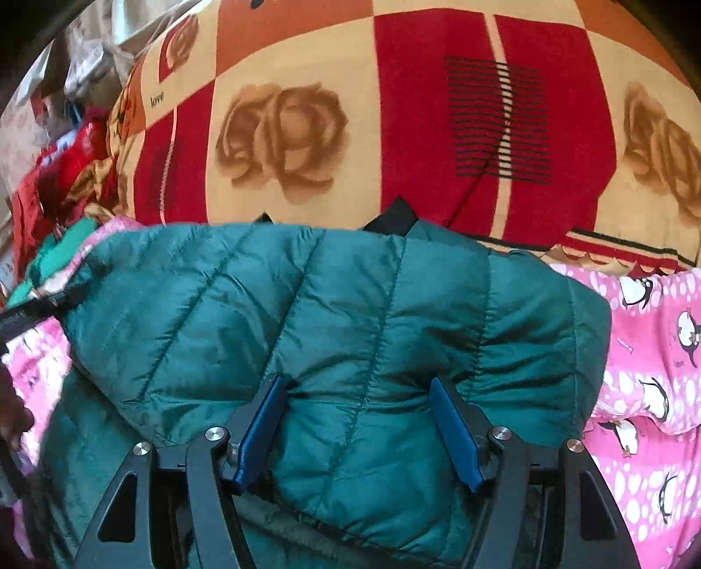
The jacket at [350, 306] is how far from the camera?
13 cm
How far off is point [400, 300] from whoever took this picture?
13 cm
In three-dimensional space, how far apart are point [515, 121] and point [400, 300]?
23 cm
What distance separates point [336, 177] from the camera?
26 cm
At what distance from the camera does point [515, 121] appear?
18 cm
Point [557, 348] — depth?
11 cm
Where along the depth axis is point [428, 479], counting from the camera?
9 cm
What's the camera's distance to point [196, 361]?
11 cm
